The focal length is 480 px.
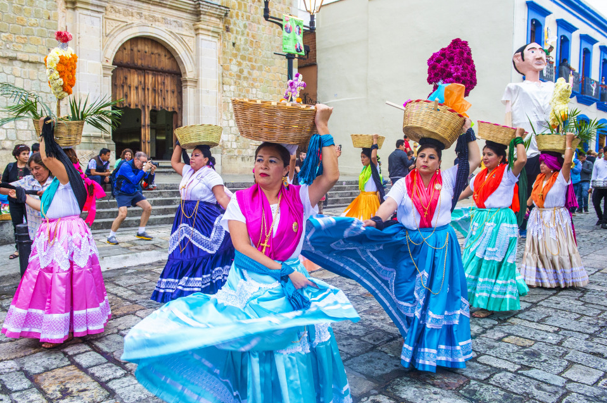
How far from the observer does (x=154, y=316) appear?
2.45 m

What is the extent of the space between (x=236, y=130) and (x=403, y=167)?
7870 mm

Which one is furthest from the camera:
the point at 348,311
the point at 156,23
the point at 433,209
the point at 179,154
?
the point at 156,23

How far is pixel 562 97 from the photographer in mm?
5824

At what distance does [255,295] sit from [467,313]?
1958mm

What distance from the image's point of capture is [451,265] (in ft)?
12.3

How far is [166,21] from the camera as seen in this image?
14508mm

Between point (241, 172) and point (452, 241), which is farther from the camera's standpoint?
point (241, 172)

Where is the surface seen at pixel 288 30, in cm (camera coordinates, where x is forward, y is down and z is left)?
(904, -324, 28)

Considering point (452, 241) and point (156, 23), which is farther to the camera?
point (156, 23)

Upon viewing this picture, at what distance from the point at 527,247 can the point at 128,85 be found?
39.6 feet

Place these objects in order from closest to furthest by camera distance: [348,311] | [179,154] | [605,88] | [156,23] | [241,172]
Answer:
[348,311], [179,154], [156,23], [241,172], [605,88]

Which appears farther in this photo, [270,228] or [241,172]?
[241,172]

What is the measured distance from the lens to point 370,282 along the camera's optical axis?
3.97m

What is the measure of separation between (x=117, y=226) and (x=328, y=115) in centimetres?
657

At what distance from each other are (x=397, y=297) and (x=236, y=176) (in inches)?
477

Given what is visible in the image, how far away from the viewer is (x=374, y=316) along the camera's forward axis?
16.1 ft

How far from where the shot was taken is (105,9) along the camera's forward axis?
517 inches

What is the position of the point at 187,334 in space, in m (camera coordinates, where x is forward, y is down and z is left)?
(2.31, 0.65, 0.57)

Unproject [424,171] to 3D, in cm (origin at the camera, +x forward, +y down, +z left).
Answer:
(375, -24, -95)

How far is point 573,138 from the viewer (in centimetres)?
585

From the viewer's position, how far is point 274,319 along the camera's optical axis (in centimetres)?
233

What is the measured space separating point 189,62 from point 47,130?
1191 centimetres
